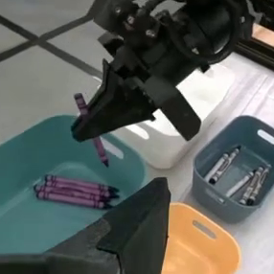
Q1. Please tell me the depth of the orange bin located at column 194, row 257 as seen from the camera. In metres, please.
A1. Approximately 0.361 m.

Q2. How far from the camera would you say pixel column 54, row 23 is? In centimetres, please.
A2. Approximately 221.9 cm.

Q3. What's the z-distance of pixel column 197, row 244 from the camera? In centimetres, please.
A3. Approximately 36.2 cm.

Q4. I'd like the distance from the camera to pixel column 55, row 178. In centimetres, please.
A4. Approximately 41.8 cm.

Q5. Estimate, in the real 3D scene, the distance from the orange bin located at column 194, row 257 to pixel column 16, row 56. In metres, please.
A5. Approximately 1.842 m.

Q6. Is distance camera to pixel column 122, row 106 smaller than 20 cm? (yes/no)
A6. No.

